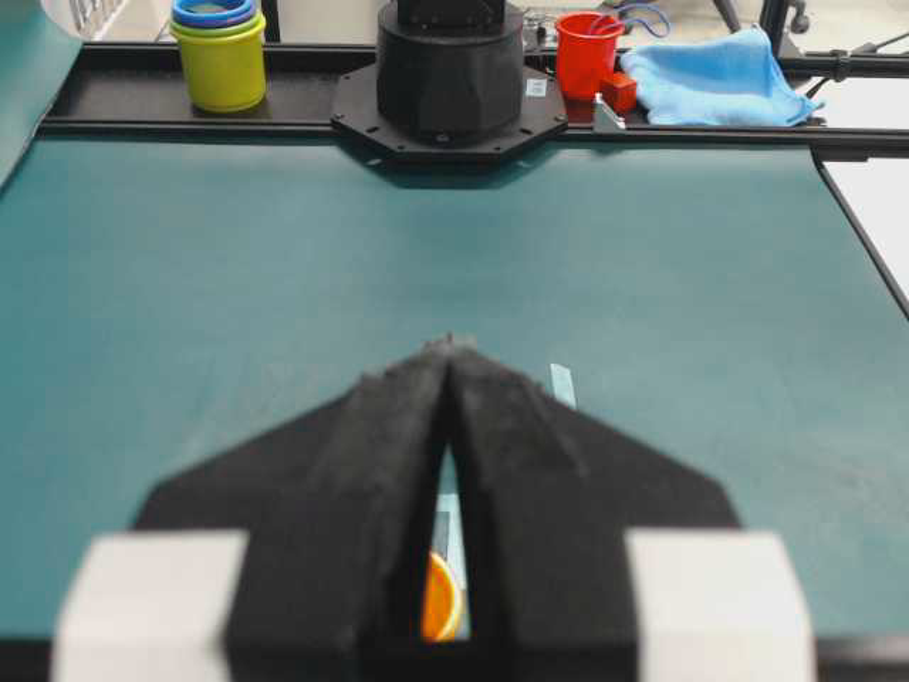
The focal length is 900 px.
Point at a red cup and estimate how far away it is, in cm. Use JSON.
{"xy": [585, 53], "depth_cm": 83.4}
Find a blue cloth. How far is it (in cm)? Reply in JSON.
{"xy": [713, 74], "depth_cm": 88.4}
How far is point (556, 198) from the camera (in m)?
0.76
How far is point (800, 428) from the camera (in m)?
0.52
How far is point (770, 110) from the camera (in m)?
0.85
